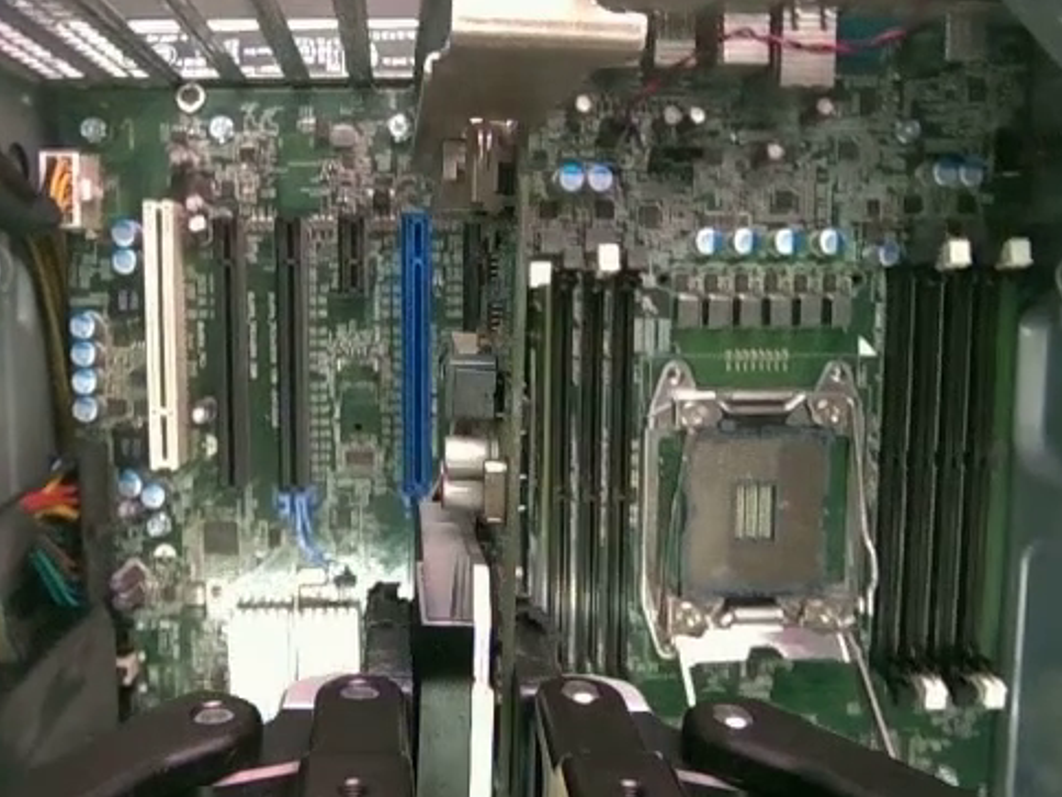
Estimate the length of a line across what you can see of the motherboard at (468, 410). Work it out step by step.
True size ≈ 31.6 cm
Opposite edges: (73, 410), (1008, 410)
Size in pixels = 1008 − 73 = 935 px
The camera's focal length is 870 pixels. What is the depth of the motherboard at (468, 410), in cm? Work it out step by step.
Distance = focal length × true size / size in pixels = 870 × 31.6 / 935 = 29.4 cm
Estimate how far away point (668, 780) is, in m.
0.086
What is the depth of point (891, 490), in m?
0.296
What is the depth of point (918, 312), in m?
0.290
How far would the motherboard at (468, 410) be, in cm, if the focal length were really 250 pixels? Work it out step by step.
Distance = focal length × true size / size in pixels = 250 × 31.6 / 935 = 8.4 cm
